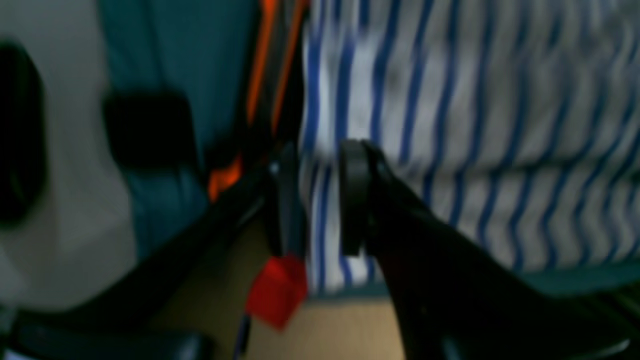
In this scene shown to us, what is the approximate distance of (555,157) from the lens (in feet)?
0.49

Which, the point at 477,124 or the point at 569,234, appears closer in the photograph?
the point at 477,124

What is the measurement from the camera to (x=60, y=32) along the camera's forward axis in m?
0.16

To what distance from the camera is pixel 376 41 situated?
134 mm

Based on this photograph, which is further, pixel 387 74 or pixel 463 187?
pixel 463 187

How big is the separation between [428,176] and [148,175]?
17.5 cm

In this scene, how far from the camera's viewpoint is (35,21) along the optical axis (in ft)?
0.53

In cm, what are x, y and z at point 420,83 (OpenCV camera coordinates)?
(4.6, -4.8, 13.0)

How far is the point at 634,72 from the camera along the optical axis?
0.472 feet

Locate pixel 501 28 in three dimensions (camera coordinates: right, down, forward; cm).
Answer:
(9.0, -7.9, 13.8)

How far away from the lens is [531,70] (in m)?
0.14

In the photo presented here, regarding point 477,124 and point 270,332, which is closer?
point 477,124

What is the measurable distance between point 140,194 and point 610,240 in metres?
0.31

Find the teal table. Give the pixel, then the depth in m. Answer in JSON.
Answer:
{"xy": [175, 60], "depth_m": 0.161}

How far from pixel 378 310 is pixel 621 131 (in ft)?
0.58

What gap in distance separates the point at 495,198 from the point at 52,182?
11.34 inches

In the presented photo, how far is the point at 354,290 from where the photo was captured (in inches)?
7.17

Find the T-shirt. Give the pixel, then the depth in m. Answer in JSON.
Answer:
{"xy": [475, 125], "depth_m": 0.138}

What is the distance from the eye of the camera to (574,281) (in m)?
0.17
